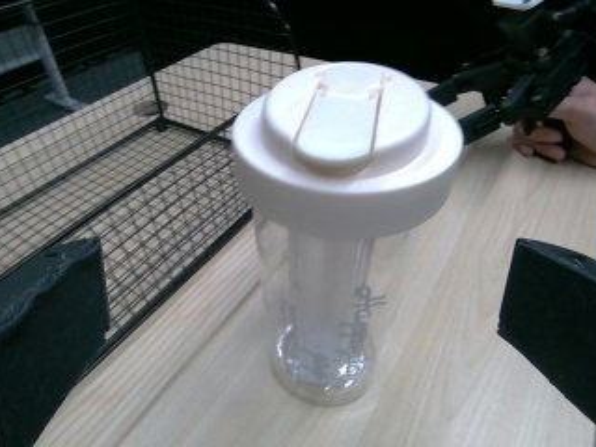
Operator: how far away is the surface at (239, 336) from the camera in this shot
Robot: Around 0.277 m.
Operator: Is the distance from the camera to the surface at (576, 243) smaller than the distance from the camera to the pale pink round lid @ (349, 140)? (Y/N)
Robot: N.
Operator: Figure out whether the surface at (587, 339) or the surface at (576, 49) is nearer the camera.
Robot: The surface at (587, 339).
Operator: How far away from the viewer does the surface at (237, 159) sit?
Robot: Around 0.144 m.
Operator: The surface at (237, 58) closer than the surface at (492, 257)? (Y/N)
Robot: N.
